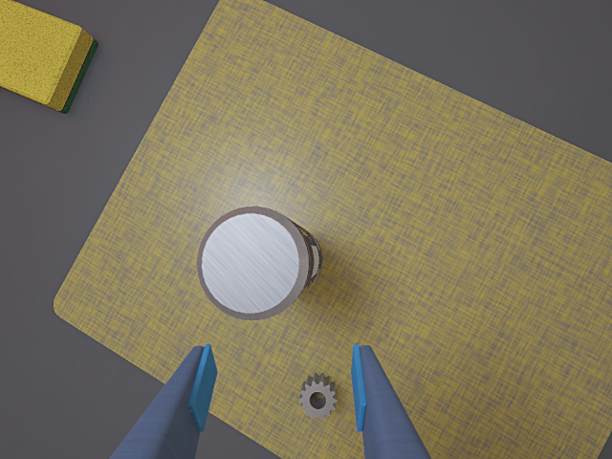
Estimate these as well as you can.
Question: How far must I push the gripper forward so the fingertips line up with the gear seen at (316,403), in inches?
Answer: The gear seen at (316,403): 3.2 inches.

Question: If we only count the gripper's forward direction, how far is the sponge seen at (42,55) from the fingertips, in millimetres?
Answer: Looks like 262 millimetres.

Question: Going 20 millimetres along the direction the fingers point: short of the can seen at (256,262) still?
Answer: yes

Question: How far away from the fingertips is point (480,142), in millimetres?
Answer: I estimate 252 millimetres.

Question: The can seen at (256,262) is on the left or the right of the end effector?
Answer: Left.

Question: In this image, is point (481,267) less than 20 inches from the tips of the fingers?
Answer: yes

